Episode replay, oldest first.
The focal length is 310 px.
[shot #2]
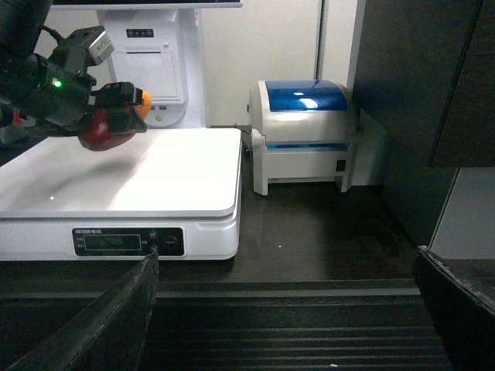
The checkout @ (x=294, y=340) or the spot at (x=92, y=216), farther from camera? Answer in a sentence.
Seen from the camera, of the checkout @ (x=294, y=340) and the spot at (x=92, y=216) the further one is the checkout @ (x=294, y=340).

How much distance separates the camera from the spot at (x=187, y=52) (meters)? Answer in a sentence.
The distance from the camera to the spot at (x=187, y=52) is 0.595 m.

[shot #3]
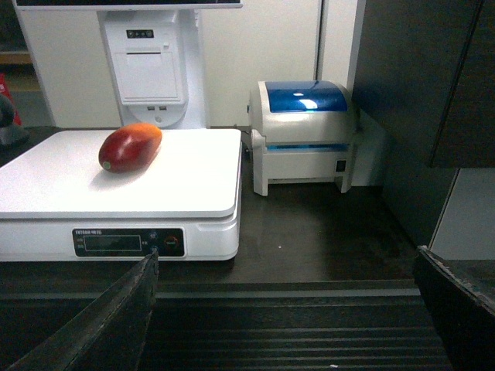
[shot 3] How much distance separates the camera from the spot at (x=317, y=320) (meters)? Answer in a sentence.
The range from the camera to the spot at (x=317, y=320) is 0.409 m.

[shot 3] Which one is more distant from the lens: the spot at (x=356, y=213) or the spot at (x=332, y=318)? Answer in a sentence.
Comparing the spot at (x=332, y=318) and the spot at (x=356, y=213), the more distant object is the spot at (x=356, y=213).

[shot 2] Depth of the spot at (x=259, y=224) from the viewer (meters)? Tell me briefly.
The depth of the spot at (x=259, y=224) is 0.482 m.

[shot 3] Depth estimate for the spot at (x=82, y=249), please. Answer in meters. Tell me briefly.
The spot at (x=82, y=249) sits 0.363 m from the camera.

